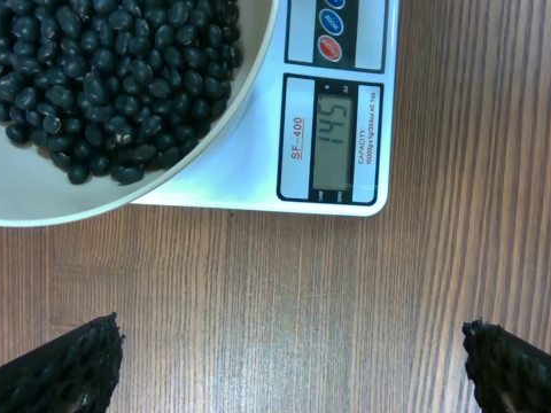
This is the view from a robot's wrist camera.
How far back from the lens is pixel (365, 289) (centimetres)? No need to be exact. Somewhere near 22 cm.
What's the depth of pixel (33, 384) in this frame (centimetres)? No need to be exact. Around 7 cm.
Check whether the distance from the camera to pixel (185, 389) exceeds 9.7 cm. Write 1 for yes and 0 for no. 1
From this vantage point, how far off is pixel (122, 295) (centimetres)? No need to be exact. Close to 23 cm.
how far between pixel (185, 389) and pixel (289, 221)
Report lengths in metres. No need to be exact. Close to 0.12 m.
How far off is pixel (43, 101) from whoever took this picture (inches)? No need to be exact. Estimated at 7 in.
